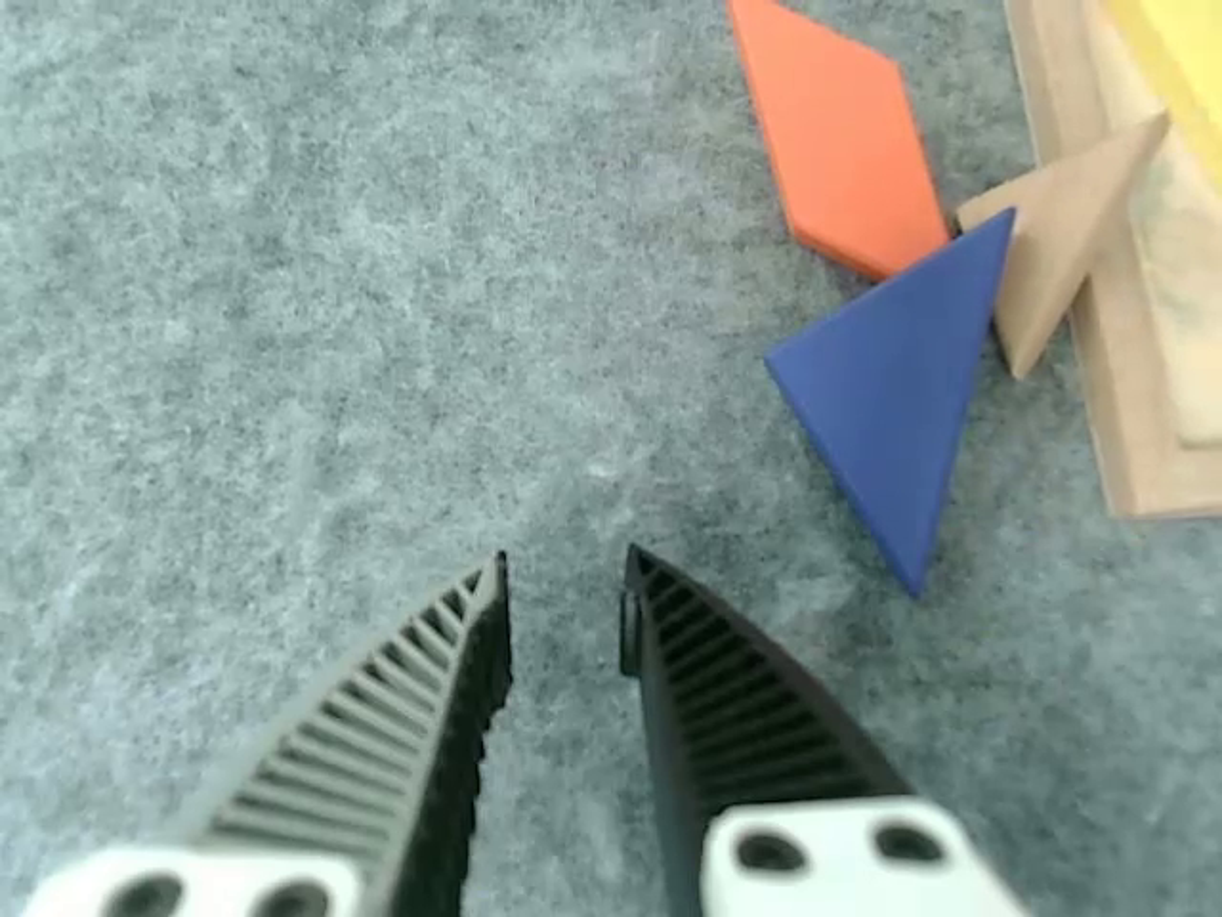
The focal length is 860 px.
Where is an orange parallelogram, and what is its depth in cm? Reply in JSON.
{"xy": [833, 113], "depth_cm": 15.6}
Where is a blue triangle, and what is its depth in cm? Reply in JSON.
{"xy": [875, 381], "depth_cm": 14.4}
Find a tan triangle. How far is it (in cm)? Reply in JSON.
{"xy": [1072, 199], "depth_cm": 14.4}
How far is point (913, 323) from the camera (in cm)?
14.4
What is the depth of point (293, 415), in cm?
16.0
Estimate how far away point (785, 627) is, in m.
0.148
